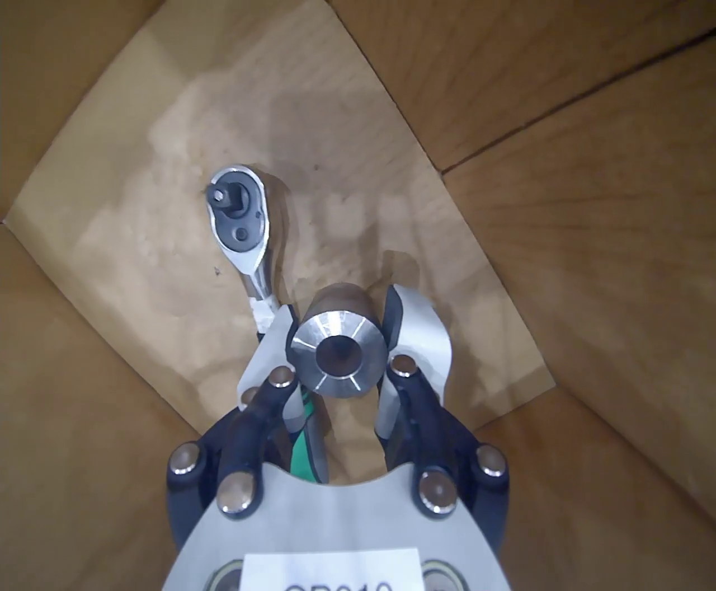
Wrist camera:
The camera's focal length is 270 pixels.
Query: Distance from camera to the spot at pixel (398, 279): does it exceed 20 centimetres?
Result: nope
Query: Work out how far the spot at pixel (208, 100) is from the camera's viewpoint. Report lengths in cm.
Result: 12.4 centimetres
Query: How far away from the viewer does the spot at pixel (403, 145) sit? Report lengths in cm.
Result: 12.7 centimetres
